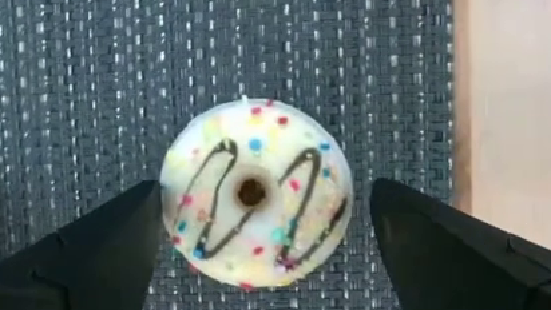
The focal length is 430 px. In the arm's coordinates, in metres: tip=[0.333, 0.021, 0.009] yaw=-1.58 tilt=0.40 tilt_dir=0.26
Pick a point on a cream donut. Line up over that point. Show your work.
Cream donut: pixel (254, 191)
Spot straight below the gripper: (270, 202)
Gap right in the picture: about -0.004 m
Gap up in the picture: about 0.004 m
Picture right, in the arm's axes = (cos(yaw), sin(yaw)) = (cos(-1.58), sin(-1.58)) = (-0.009, -1.000)
Picture up, in the arm's axes = (-sin(yaw), cos(yaw)) = (1.000, -0.009)
Move = gap right * picture right + gap up * picture up = -0.004 * (-0.009, -1.000) + 0.004 * (1.000, -0.009) = (0.004, 0.004) m
Target = tip + move = (0.333, 0.021) + (0.004, 0.004) = (0.337, 0.025) m
Length of the move = sqrt(0.004^2 + 0.004^2) = 0.006 m
Lined up before moving (within 0.02 m)? 0.006 < 0.02, so yes
